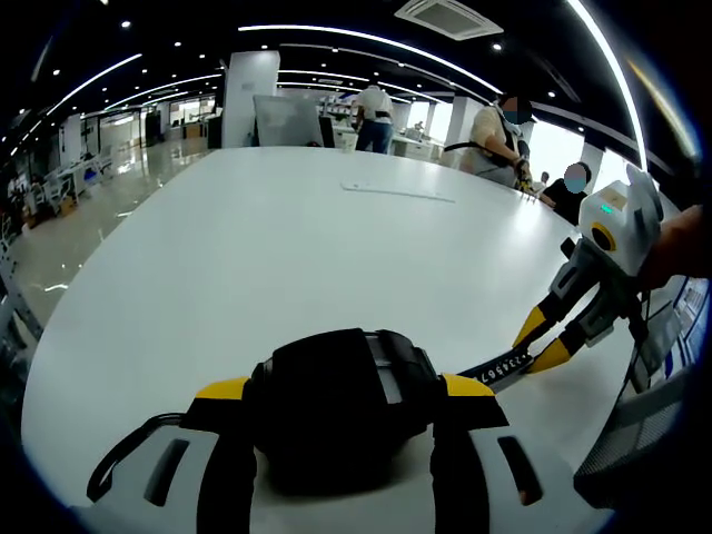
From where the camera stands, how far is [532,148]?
344.4cm

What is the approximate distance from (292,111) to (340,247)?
114.9cm

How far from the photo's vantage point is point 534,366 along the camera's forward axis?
0.158 m

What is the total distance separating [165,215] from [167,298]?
0.232 m

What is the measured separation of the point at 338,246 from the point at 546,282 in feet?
1.255

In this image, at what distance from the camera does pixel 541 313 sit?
17.1 cm

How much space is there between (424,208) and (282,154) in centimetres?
59.4

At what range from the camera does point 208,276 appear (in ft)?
0.712

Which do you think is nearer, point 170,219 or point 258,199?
point 170,219

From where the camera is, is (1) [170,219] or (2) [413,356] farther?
(1) [170,219]

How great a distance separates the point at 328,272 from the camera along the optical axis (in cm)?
25.5

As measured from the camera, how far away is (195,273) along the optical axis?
0.217m

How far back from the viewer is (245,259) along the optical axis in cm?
24.9

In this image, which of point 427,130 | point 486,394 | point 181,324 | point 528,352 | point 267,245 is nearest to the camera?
point 486,394

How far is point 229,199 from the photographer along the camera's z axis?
0.381 m

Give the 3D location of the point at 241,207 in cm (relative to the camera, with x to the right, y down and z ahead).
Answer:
(-18.6, -11.0, 35.8)

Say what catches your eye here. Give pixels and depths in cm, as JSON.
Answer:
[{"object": "case", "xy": [339, 402], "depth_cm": 7.2}]

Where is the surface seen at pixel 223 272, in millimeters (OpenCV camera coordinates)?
(-138, -1, 226)
